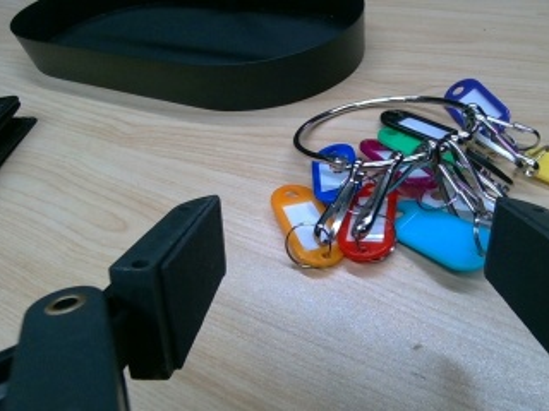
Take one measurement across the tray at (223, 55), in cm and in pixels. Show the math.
True size ≈ 24.6 cm
Opposite edges: (30, 54), (362, 54)
Size in the image = 362 - 30 = 332 px
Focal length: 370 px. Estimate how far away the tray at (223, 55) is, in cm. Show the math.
Depth = focal length × true size / size in the image = 370 × 24.6 / 332 = 27.4 cm
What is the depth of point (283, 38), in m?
0.295
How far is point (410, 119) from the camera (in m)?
0.206
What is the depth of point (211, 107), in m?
0.231
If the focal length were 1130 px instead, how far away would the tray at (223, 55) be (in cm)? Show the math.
Depth = focal length × true size / size in the image = 1130 × 24.6 / 332 = 83.7 cm
